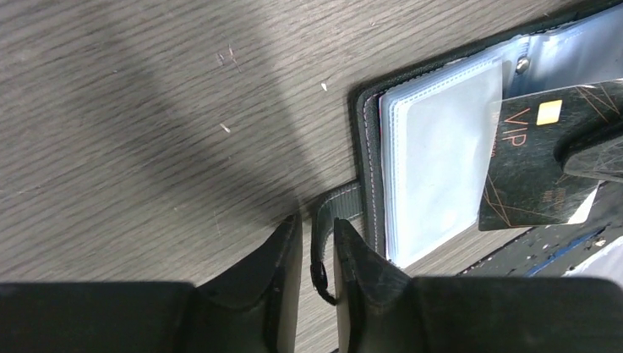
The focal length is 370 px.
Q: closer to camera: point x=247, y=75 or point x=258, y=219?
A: point x=247, y=75
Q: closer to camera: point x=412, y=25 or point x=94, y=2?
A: point x=94, y=2
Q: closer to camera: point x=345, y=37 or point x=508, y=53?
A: point x=345, y=37
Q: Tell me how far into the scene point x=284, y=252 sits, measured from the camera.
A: 0.101 meters
